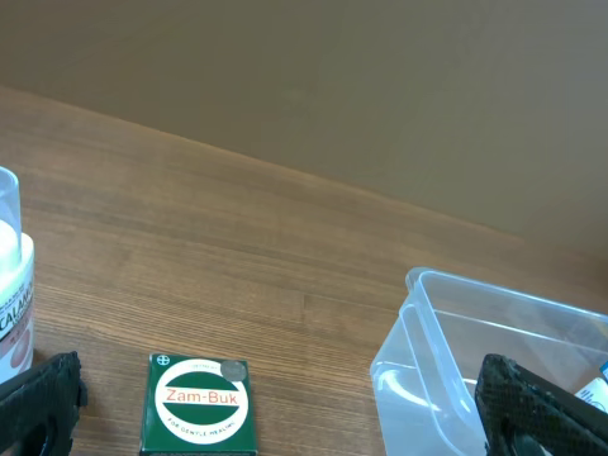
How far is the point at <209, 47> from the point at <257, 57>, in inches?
2.5 in

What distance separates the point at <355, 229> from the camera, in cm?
53.5 cm

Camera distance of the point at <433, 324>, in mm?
254 mm

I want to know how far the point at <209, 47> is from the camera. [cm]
52.5 cm

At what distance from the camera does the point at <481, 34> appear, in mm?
530 mm

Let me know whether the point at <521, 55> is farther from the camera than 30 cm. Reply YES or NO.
YES

